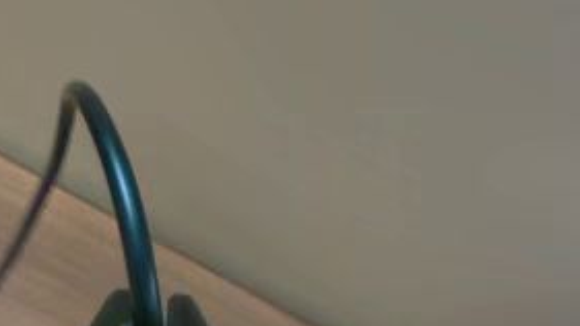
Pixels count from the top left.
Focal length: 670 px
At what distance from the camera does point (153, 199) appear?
69.3 cm or so.
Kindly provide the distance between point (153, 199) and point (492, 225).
Roughly 32.7 cm.
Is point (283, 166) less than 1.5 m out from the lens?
yes
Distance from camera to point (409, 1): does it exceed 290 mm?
yes
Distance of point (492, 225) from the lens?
Looks like 68.4 cm.
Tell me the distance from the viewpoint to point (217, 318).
About 72.7 cm from the camera.
